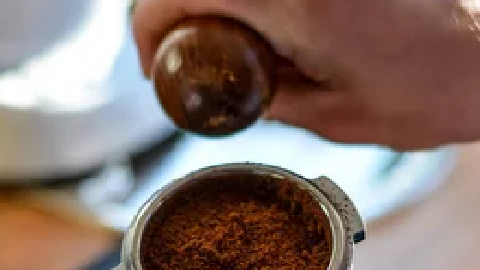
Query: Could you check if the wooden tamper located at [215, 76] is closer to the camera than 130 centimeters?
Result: yes
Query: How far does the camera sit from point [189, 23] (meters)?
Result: The depth is 0.681 meters.
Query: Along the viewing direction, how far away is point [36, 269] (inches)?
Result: About 34.7 inches.
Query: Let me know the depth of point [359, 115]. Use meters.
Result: 0.737 meters or so.
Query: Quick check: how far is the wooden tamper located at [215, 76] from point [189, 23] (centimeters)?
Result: 3.1 centimeters or so.
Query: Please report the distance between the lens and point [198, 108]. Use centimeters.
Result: It's about 66.4 centimeters away.
